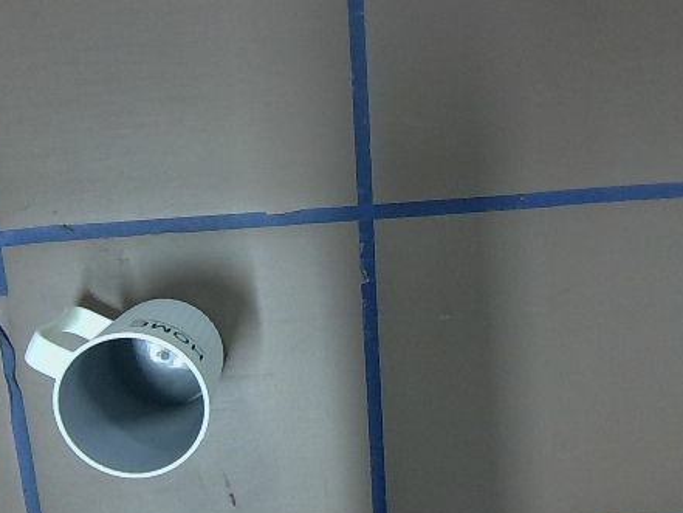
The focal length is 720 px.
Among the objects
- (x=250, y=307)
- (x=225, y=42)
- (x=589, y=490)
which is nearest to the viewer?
(x=225, y=42)

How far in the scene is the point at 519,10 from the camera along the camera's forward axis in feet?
1.474

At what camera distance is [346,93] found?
45.3cm

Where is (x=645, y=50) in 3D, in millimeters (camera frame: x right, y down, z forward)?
(189, -128, 457)

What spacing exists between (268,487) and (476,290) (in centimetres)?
19.8

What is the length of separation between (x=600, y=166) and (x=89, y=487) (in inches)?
15.94

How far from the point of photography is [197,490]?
0.493 meters

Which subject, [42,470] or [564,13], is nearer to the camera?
[564,13]

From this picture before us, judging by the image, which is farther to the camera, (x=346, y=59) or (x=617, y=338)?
(x=617, y=338)

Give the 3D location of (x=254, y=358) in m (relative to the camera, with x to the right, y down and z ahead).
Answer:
(-0.058, 0.069, 0.479)

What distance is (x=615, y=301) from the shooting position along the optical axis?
48.3 cm

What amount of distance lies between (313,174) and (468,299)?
13.2 centimetres

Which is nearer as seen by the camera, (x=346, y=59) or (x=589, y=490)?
(x=346, y=59)

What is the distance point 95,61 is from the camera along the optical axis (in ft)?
1.449

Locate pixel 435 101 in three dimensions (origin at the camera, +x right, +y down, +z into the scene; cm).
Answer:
(5.9, -9.7, 45.6)

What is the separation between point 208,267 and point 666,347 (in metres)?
0.314

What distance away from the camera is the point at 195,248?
0.464 metres

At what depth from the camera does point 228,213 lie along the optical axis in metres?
0.462

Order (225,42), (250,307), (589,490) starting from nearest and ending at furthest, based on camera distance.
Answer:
(225,42)
(250,307)
(589,490)

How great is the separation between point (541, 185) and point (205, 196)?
21.6 cm

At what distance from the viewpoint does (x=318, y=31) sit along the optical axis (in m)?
0.445

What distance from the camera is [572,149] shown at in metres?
0.465

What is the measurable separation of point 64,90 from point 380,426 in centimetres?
29.9
